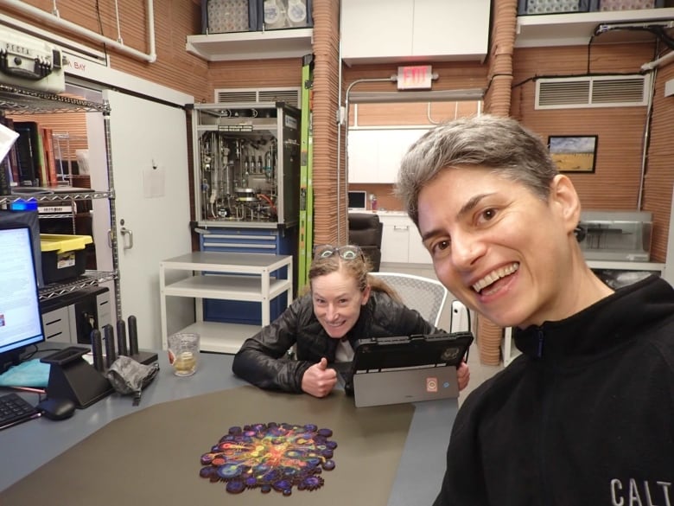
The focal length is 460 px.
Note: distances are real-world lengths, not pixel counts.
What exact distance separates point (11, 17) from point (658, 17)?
370 cm

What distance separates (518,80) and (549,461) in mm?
3514

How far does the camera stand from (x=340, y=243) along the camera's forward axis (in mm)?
3775

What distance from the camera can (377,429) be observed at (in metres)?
1.22

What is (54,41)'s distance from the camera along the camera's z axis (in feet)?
8.02

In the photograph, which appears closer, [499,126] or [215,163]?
[499,126]

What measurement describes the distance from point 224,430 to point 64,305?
3.59ft

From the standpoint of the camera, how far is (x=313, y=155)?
11.2 feet

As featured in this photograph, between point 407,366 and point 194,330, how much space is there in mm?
2403

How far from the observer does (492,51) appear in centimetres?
327

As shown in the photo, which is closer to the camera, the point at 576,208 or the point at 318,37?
the point at 576,208

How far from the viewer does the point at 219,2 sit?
3.57 meters

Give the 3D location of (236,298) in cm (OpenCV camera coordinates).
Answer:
(-65, 30, 300)

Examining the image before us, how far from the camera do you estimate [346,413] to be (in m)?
1.30

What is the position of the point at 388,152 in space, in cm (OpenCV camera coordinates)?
(77, -151, 695)

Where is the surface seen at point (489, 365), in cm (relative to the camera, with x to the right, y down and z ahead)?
(112, 83, 341)

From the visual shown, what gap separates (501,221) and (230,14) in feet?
11.7

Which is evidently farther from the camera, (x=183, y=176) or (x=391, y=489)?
(x=183, y=176)

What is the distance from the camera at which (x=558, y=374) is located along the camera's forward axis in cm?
67

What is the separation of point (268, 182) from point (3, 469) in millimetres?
2848

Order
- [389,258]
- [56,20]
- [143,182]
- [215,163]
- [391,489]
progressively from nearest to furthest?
[391,489] → [56,20] → [143,182] → [215,163] → [389,258]

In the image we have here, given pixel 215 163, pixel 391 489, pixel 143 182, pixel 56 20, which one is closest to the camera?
pixel 391 489

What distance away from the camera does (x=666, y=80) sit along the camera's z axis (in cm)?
314
